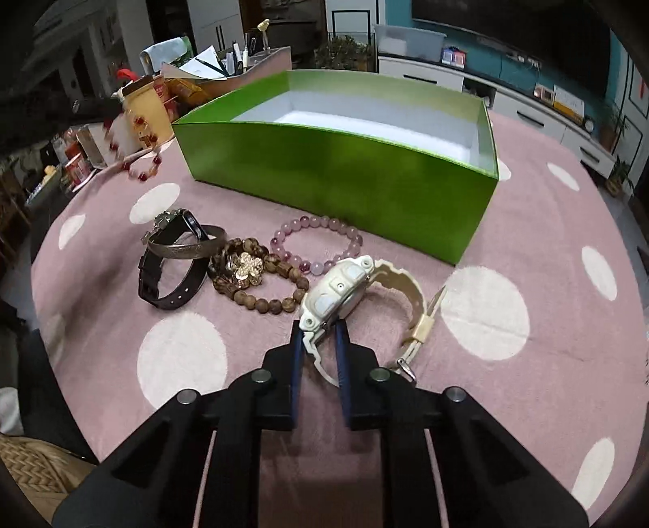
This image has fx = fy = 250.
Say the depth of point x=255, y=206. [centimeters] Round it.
20
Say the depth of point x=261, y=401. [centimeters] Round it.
7
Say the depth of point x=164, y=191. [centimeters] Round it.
24
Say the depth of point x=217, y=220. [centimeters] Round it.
20
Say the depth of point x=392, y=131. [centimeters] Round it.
28
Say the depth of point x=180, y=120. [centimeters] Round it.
19
